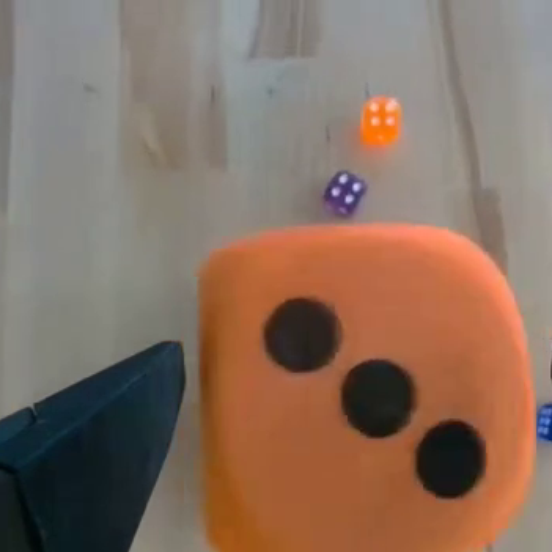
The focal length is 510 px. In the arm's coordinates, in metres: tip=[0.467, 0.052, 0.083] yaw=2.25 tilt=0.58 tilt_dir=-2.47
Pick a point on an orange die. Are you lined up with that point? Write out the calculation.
Orange die: pixel (367, 395)
Going straight down, the gripper lands at: (381, 366)
Gap right in the picture ≈ -0.003 m
Gap up in the picture ≈ -0.007 m
Picture right, in the arm's axes = (cos(yaw), sin(yaw)) = (cos(2.25), sin(2.25)) = (-0.628, 0.778)
Picture up, in the arm's axes = (-sin(yaw), cos(yaw)) = (-0.778, -0.628)
Move = gap right · picture right + gap up · picture up = -0.003 · (-0.628, 0.778) + (-0.007) · (-0.778, -0.628) = (0.007, 0.002) m
New position = tip + move = (0.467, 0.052) + (0.007, 0.002) = (0.474, 0.054) m
Distance to move = √(0.007² + 0.002²) = 0.007 m
Lined up (within 0.02 m)? 0.007 < 0.02, so yes
